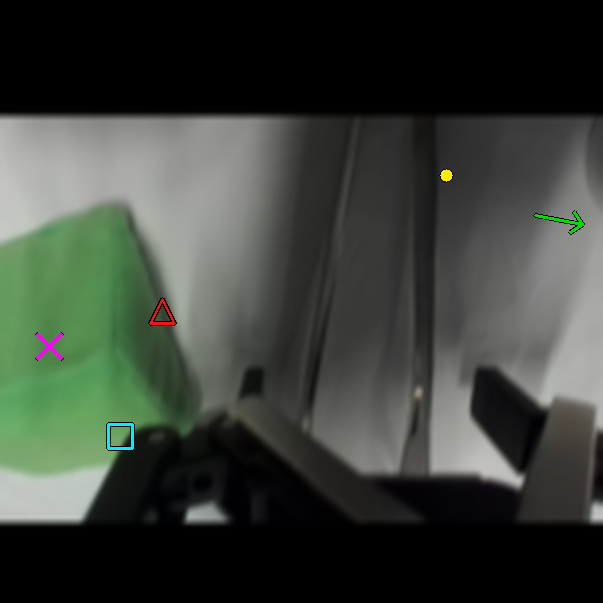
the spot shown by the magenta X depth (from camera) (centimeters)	13
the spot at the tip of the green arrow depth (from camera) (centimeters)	16
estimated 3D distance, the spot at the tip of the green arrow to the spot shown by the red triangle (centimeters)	17
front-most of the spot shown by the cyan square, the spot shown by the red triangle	spot shown by the cyan square
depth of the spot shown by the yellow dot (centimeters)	15
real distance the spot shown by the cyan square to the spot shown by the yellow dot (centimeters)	16
